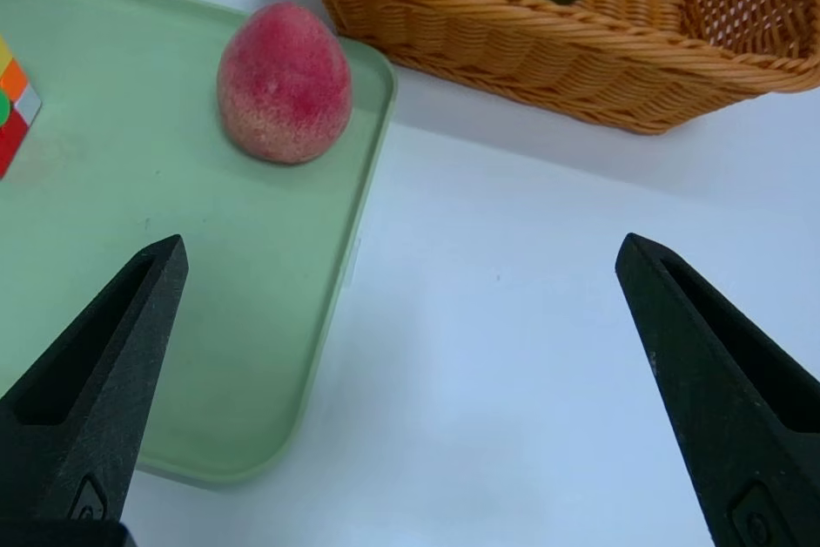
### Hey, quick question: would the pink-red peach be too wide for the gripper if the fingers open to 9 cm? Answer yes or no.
No.

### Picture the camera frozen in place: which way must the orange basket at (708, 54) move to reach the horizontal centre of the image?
Left.

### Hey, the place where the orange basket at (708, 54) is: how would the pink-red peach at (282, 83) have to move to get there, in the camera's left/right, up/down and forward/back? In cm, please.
Right: 20.2 cm, then up: 1.5 cm, then forward: 0.1 cm.

